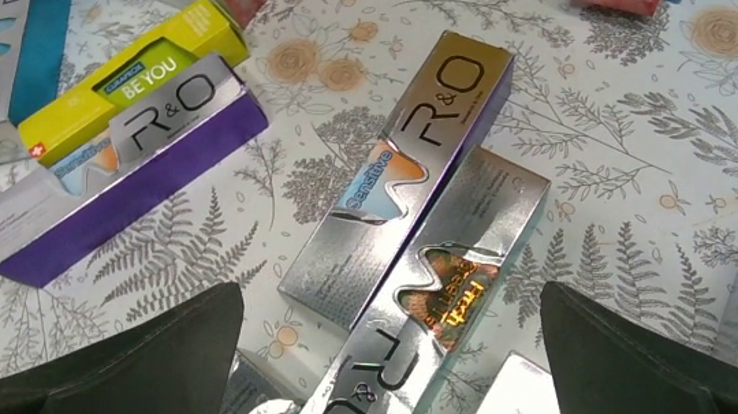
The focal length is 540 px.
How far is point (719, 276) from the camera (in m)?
0.285
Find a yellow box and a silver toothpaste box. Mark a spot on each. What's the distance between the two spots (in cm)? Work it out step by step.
Yellow box: pixel (200, 29), depth ≈ 36.8 cm
Silver toothpaste box: pixel (425, 309), depth ≈ 26.3 cm
Gap in the image plane ≈ 23.1 cm
Depth gap = 36.8 - 26.3 = 10.5 cm
Total distance = √(gap in the image plane² + depth gap²) = √(23.1² + 10.5²) = 25.4 cm
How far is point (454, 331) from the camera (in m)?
0.259
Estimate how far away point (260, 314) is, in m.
0.318
